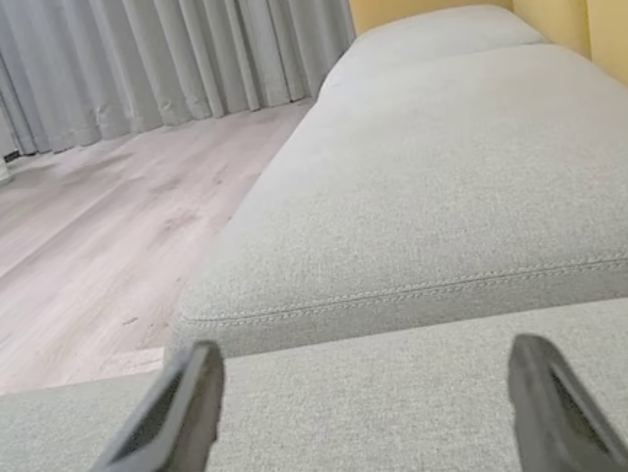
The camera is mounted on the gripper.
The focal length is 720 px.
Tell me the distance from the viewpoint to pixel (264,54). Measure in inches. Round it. 146 in
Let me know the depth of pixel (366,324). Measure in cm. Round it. 57 cm
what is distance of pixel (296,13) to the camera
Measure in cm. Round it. 363 cm
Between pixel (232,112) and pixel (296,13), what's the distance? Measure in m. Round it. 0.60 m
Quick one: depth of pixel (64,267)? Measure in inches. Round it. 78 in
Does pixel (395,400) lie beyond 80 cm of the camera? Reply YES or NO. NO
